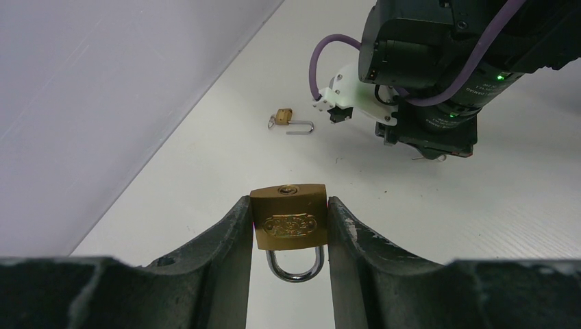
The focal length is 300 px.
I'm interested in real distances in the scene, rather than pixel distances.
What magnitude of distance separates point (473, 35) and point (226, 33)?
2.023 feet

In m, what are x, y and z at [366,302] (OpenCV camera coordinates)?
(0.015, 0.029, 0.063)

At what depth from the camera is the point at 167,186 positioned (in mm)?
637

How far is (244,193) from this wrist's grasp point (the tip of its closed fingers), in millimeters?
394

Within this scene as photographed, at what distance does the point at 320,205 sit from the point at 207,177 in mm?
490

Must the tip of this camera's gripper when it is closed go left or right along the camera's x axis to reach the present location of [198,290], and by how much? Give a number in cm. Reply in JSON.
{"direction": "left", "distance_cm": 1.6}

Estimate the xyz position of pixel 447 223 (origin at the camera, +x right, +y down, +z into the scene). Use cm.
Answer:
(18.9, 7.3, 36.6)

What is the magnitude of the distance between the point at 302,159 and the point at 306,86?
0.152m

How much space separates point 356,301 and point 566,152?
1.318 feet

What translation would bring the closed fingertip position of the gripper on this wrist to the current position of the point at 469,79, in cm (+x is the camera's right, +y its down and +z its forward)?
(13.2, -8.2, 7.0)

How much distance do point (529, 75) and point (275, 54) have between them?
0.453 m

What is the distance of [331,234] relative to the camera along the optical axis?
117 millimetres

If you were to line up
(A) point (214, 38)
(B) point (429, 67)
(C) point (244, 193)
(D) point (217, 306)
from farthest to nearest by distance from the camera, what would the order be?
1. (A) point (214, 38)
2. (C) point (244, 193)
3. (B) point (429, 67)
4. (D) point (217, 306)

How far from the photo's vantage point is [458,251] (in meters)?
0.349

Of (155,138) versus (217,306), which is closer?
(217,306)

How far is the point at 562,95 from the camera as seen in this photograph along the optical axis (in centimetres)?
36.3

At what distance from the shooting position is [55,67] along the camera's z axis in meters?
0.527

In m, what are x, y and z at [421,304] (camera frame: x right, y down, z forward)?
(0.019, 0.021, 0.045)

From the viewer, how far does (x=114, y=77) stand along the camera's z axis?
0.594 metres

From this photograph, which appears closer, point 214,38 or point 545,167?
point 545,167

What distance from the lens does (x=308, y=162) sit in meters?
0.495

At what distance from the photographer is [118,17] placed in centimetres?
54.6

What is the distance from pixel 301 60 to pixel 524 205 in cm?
44.6

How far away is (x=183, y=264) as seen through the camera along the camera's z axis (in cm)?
7.1

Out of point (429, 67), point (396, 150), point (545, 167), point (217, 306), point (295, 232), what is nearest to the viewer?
point (217, 306)

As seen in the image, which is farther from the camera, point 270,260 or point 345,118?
point 345,118

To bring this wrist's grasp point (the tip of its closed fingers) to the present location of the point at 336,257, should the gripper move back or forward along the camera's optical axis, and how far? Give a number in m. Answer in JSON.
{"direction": "back", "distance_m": 0.046}
